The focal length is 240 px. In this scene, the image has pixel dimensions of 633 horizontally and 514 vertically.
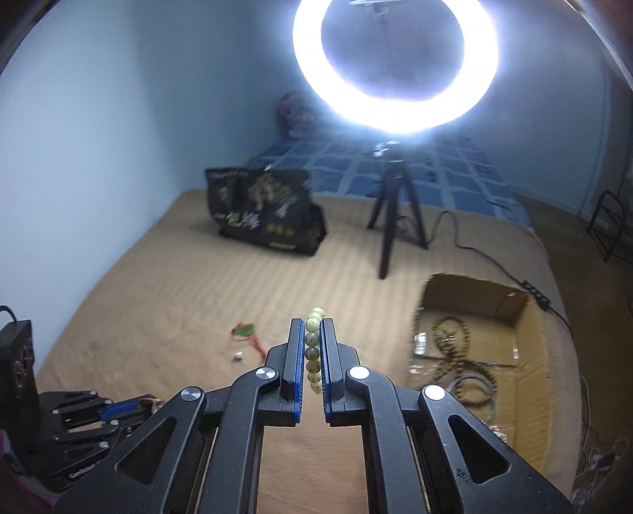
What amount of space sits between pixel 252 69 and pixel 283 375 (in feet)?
3.718

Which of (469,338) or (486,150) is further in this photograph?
(486,150)

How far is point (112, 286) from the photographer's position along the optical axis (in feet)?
1.357

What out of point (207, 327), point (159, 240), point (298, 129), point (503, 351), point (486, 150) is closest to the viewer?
point (503, 351)

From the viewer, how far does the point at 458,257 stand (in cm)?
38.3

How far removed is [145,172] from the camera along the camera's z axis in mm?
522

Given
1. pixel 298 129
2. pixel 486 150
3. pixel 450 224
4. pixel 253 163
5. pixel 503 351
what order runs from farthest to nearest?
pixel 486 150 → pixel 298 129 → pixel 253 163 → pixel 450 224 → pixel 503 351

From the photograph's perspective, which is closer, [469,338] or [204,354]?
[469,338]

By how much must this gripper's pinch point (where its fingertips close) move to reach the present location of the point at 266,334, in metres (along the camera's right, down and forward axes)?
(-0.061, 0.060, 0.186)

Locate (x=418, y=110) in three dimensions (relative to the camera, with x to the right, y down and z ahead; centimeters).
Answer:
(13.2, -18.9, 23.7)

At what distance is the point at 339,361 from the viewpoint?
3.45 inches

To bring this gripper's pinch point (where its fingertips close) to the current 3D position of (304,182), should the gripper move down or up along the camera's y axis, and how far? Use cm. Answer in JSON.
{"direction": "up", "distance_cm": 15.9}

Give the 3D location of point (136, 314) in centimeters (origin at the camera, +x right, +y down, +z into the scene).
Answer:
(-32.0, 9.4, 35.5)

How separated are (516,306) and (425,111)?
286mm

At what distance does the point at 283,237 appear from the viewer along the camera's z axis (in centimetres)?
41.8

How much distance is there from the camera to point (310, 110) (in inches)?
37.78

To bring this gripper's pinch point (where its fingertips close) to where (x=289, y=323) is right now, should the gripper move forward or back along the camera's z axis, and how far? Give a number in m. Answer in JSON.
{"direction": "forward", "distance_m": 0.197}

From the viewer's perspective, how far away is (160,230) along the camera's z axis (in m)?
0.556

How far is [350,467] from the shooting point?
18.0 centimetres

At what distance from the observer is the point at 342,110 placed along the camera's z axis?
0.289 meters

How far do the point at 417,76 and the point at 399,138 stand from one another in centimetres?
9.7

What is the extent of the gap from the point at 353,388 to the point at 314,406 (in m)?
0.199

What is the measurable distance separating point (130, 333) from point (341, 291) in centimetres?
37.0

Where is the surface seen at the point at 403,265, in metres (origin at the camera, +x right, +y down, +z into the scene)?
(0.153, 0.005, 0.385)

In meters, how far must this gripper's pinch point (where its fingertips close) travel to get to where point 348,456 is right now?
0.177

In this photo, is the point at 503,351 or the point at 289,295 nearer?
the point at 503,351

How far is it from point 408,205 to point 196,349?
51.3 centimetres
